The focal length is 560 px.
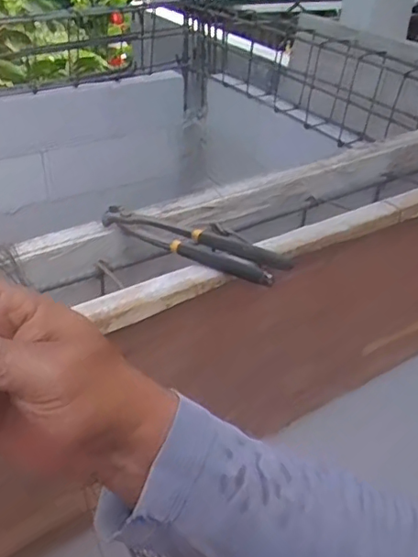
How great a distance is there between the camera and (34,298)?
28.7cm

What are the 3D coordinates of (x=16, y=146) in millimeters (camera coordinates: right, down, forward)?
(-692, -475, 1966)

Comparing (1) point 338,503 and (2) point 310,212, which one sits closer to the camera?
(1) point 338,503

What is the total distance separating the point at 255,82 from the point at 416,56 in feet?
2.12

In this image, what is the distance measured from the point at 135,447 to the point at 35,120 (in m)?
1.87

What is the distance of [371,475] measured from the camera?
60.77 inches

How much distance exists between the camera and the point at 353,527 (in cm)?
33.4

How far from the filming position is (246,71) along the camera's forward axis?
77.24 inches

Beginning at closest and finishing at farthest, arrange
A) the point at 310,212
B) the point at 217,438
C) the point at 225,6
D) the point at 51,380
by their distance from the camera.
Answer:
1. the point at 51,380
2. the point at 217,438
3. the point at 310,212
4. the point at 225,6

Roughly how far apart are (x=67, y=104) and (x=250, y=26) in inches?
27.82

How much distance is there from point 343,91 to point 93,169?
1023 mm

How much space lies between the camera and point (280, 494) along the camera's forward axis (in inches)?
12.76

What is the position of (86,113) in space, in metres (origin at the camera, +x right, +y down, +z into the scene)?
(-0.452, -0.612, 2.025)

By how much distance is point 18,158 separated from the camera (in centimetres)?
198.9

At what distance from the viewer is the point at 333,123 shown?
64.31 inches

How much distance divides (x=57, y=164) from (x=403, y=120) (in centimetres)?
125.8

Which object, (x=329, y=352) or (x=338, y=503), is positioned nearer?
(x=338, y=503)

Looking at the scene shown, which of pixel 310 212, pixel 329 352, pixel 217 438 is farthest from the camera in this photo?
pixel 329 352

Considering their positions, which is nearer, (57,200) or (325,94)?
(325,94)

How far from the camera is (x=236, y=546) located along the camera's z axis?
31.6 cm

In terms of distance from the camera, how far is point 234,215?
700 millimetres

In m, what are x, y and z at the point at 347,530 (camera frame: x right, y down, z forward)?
(0.079, 0.144, 0.331)

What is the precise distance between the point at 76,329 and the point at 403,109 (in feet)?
4.45
